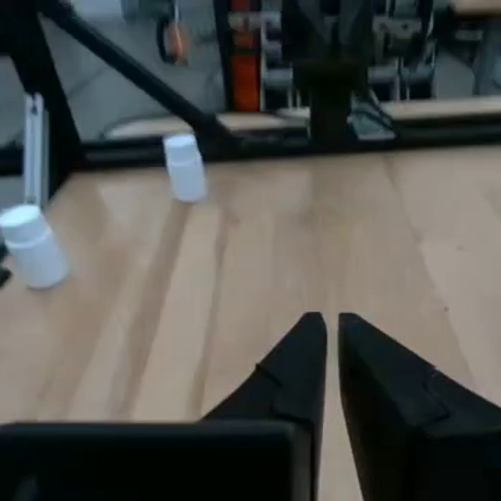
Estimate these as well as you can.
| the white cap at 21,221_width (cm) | 3.6 |
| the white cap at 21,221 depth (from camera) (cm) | 38.4 |
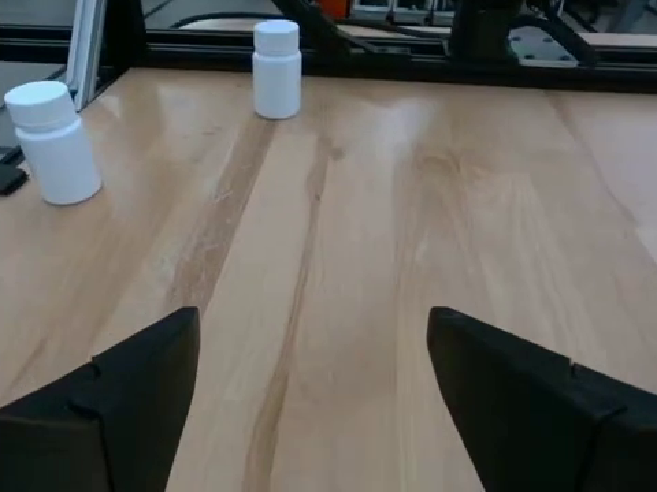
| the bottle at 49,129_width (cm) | 4.0 |
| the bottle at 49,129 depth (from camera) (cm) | 26.3 |
